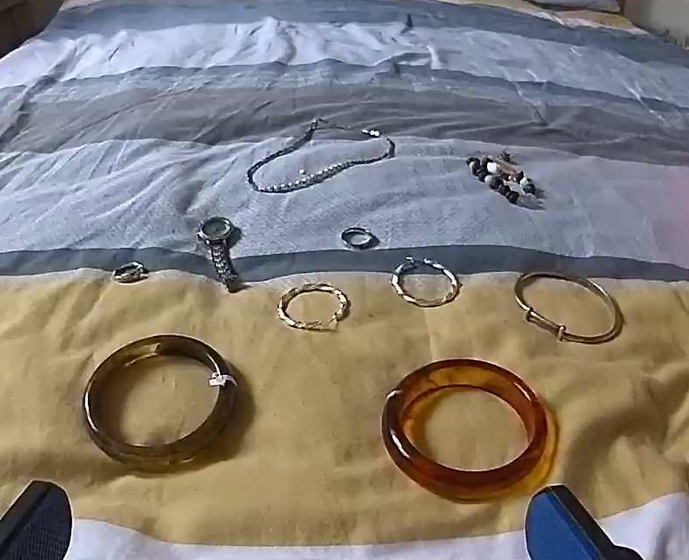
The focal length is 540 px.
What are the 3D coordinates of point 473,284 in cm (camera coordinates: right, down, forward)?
(8.0, 0.2, 32.4)

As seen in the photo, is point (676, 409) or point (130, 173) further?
point (130, 173)

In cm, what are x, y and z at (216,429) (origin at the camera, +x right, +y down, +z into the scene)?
(-5.8, 6.7, 23.2)

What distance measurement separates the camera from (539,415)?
0.231 meters

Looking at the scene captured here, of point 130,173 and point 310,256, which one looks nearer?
point 310,256

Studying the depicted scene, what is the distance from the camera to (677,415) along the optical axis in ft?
0.812

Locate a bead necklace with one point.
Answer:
[318, 159]

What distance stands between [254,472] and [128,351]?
9.9cm

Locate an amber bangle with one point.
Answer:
(468, 429)

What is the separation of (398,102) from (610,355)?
0.389 metres

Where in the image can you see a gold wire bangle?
[568, 307]

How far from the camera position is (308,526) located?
198 millimetres

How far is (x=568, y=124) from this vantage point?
1.857 ft

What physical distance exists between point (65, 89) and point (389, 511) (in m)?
0.696

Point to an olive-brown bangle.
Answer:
(162, 403)

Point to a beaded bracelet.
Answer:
(505, 179)

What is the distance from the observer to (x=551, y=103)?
627 mm

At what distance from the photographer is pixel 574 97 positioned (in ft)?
2.176

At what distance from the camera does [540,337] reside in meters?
0.287

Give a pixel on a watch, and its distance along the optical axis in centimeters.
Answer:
(220, 253), 34.5 centimeters

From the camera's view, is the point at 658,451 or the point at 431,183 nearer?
the point at 658,451

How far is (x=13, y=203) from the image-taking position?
1.276 feet

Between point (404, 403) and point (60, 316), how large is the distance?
20.5 centimetres
